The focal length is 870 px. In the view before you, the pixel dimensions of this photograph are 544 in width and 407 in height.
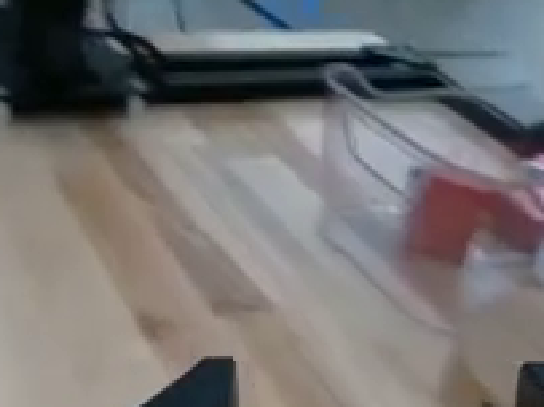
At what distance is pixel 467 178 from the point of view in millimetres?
569

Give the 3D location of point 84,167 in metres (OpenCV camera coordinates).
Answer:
(-0.133, -0.025, 0.627)

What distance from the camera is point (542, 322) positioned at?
47.1 cm

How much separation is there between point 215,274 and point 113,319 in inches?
3.07

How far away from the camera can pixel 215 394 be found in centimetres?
9.2

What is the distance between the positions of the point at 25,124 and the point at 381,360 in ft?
1.152

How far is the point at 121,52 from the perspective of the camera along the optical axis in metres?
0.759

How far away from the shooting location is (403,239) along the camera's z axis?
0.587 metres

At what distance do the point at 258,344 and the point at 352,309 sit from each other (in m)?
0.071

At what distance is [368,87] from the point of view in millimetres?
843

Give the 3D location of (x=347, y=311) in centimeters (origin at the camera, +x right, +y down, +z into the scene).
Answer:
(4.5, 6.5, 51.3)

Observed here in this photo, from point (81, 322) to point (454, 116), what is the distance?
470 millimetres

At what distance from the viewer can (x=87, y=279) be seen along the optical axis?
503mm

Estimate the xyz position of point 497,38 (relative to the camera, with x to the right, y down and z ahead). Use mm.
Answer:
(1010, -734, 3903)

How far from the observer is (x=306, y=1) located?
392.3cm

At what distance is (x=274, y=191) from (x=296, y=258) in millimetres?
92

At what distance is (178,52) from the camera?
81.0 cm
